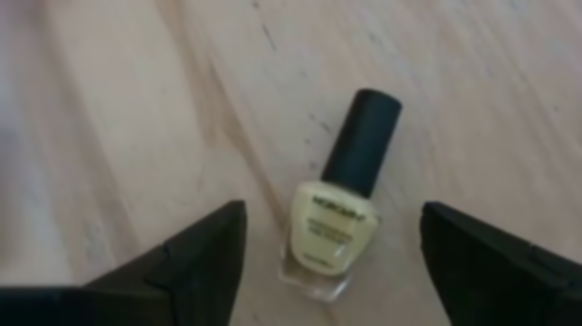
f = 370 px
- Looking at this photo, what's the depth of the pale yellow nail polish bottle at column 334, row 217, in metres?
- 0.104 m.
